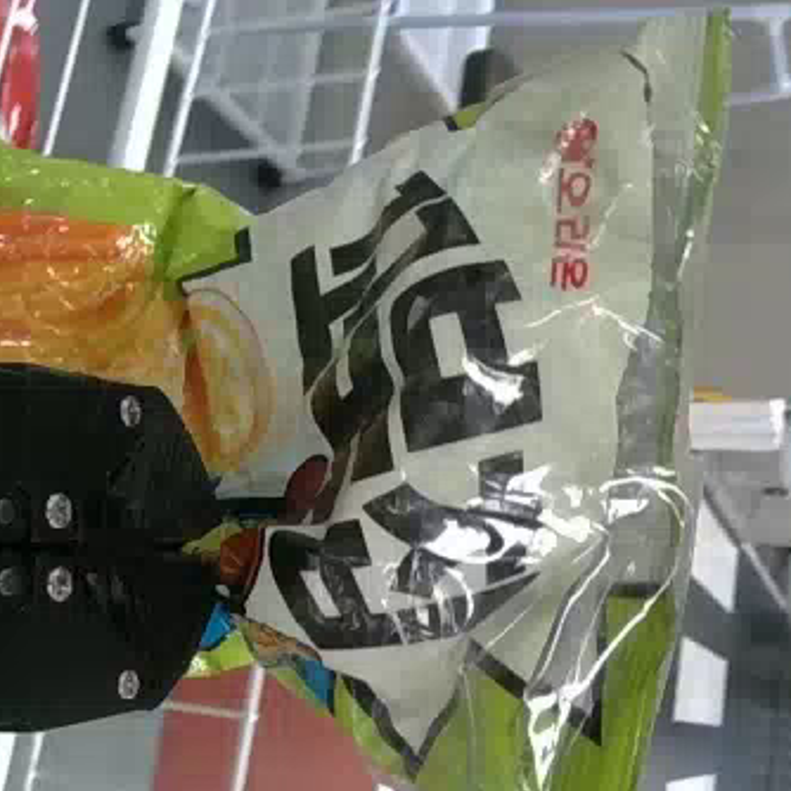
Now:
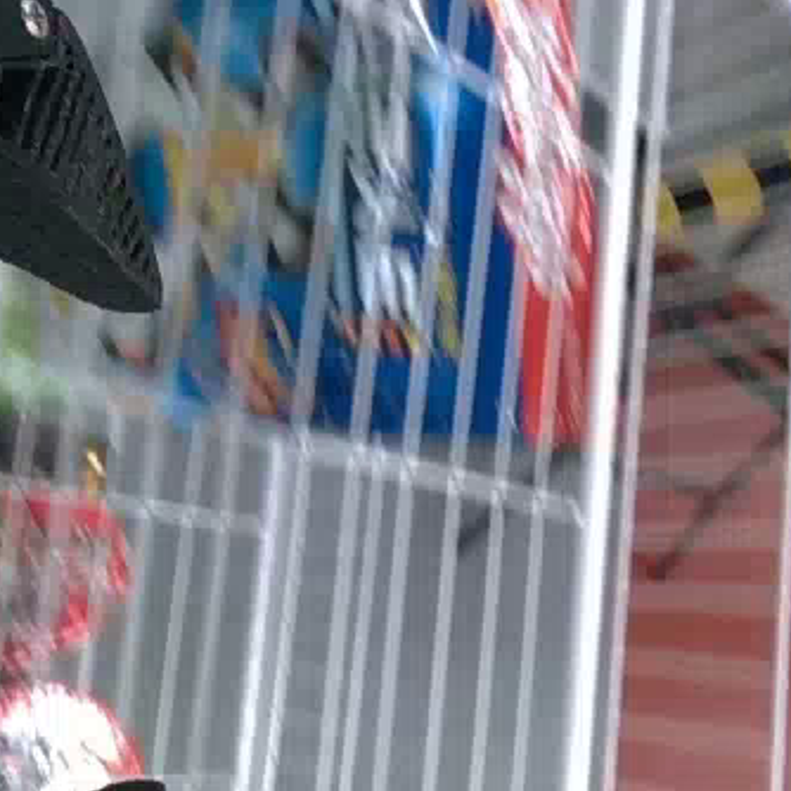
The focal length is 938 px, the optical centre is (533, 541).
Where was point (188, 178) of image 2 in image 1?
out of view
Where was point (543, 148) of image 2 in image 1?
out of view
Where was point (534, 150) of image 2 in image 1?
out of view
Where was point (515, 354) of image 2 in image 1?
out of view
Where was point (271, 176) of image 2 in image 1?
out of view
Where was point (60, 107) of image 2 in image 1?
moved
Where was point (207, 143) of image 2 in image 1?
out of view
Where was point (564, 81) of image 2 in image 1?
hidden
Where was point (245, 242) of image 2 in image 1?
out of view
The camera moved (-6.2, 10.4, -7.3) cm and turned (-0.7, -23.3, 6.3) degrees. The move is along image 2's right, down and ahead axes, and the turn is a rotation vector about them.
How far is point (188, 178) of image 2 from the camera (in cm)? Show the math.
Match in image 1: out of view, so can't triangulate
Estimated depth ≈ 42.2 cm
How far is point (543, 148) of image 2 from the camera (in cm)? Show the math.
Match in image 1: out of view, so can't triangulate
Estimated depth ≈ 41.4 cm
